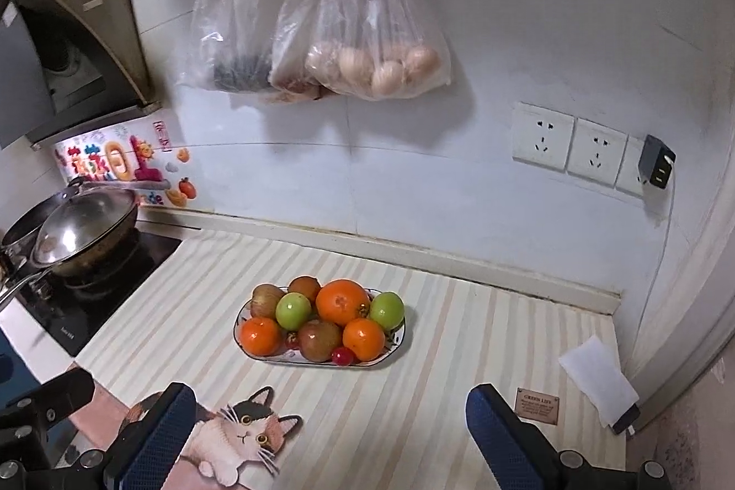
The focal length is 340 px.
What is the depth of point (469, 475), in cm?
36.5
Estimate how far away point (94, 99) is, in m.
0.552
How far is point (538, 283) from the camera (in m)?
0.548
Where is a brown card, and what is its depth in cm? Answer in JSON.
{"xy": [539, 407], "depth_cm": 41.2}
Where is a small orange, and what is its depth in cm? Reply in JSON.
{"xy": [364, 337], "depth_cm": 47.2}
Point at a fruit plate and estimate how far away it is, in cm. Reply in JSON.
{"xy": [394, 337], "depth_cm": 51.5}
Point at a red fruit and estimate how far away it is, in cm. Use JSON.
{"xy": [342, 357], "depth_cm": 47.2}
